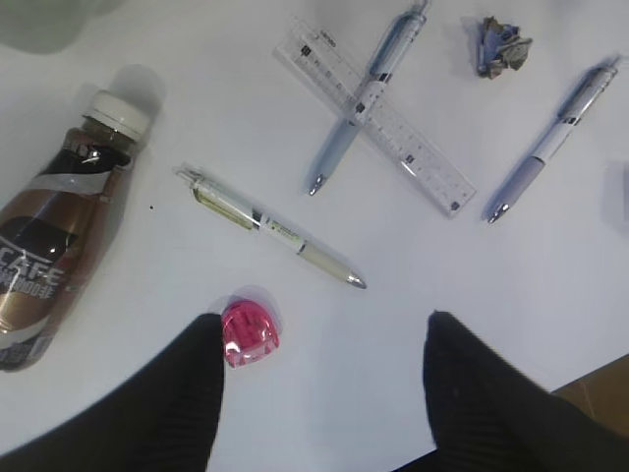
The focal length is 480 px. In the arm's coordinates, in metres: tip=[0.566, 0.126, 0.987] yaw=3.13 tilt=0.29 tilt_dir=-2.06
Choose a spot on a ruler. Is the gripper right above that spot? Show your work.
Ruler: pixel (378, 118)
Going straight down, the gripper lands at: (278, 231)
Error right in the picture ≈ 0.067 m
Error up in the picture ≈ 0.076 m
Picture right, in the arm's axes = (cos(yaw), sin(yaw)) = (cos(3.13), sin(3.13)) = (-1.000, 0.012)
Picture up, in the arm's axes = (-sin(yaw), cos(yaw)) = (-0.012, -1.000)
Move = error right × picture right + error up × picture up = 0.067 × (-1.000, 0.012) + 0.076 × (-0.012, -1.000) = (-0.068, -0.075) m
Goal = tip + move = (0.566, 0.126) + (-0.068, -0.075) = (0.498, 0.051) m
Length of the move = √((-0.068)² + (-0.075)²) = 0.101 m
Lined up (within 0.02 m)? 0.101 ≥ 0.02, so no
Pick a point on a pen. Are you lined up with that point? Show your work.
Pen: pixel (270, 226)
Going straight down, the gripper lands at: (278, 231)
Error right in the picture ≈ -0.005 m
Error up in the picture ≈ 0.004 m
Picture right, in the arm's axes = (cos(yaw), sin(yaw)) = (cos(3.13), sin(3.13)) = (-1.000, 0.012)
Picture up, in the arm's axes = (-sin(yaw), cos(yaw)) = (-0.012, -1.000)
Move = error right × picture right + error up × picture up = -0.005 × (-1.000, 0.012) + 0.004 × (-0.012, -1.000) = (0.005, -0.004) m
Goal = tip + move = (0.566, 0.126) + (0.005, -0.004) = (0.571, 0.122) m
Length of the move = √(0.005² + (-0.004)²) = 0.006 m
Lined up (within 0.02 m)? 0.006 < 0.02, so yes
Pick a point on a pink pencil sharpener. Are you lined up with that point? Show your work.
Pink pencil sharpener: pixel (249, 332)
Going straight down, the gripper lands at: (278, 231)
Error right in the picture ≈ -0.019 m
Error up in the picture ≈ -0.066 m
Picture right, in the arm's axes = (cos(yaw), sin(yaw)) = (cos(3.13), sin(3.13)) = (-1.000, 0.012)
Picture up, in the arm's axes = (-sin(yaw), cos(yaw)) = (-0.012, -1.000)
Move = error right × picture right + error up × picture up = -0.019 × (-1.000, 0.012) + (-0.066) × (-0.012, -1.000) = (0.020, 0.066) m
Goal = tip + move = (0.566, 0.126) + (0.020, 0.066) = (0.586, 0.192) m
Length of the move = √(0.020² + 0.066²) = 0.069 m
Lined up (within 0.02 m)? 0.069 ≥ 0.02, so no
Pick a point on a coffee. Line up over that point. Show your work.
Coffee: pixel (59, 256)
Going straight down, the gripper lands at: (278, 231)
Error right in the picture ≈ -0.121 m
Error up in the picture ≈ -0.006 m
Picture right, in the arm's axes = (cos(yaw), sin(yaw)) = (cos(3.13), sin(3.13)) = (-1.000, 0.012)
Picture up, in the arm's axes = (-sin(yaw), cos(yaw)) = (-0.012, -1.000)
Move = error right × picture right + error up × picture up = -0.121 × (-1.000, 0.012) + (-0.006) × (-0.012, -1.000) = (0.121, 0.005) m
Goal = tip + move = (0.566, 0.126) + (0.121, 0.005) = (0.687, 0.131) m
Length of the move = √(0.121² + 0.005²) = 0.121 m
Already lined up (within 0.02 m)? 0.121 ≥ 0.02, so no
